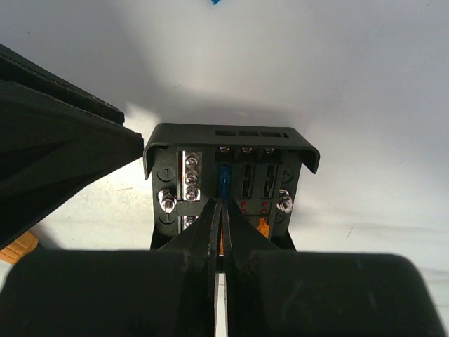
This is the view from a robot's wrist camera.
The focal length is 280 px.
Prompt: What's the distance from my viewpoint to the blue fuse near (225, 175)? A rough figure will do.
Response: 6 inches

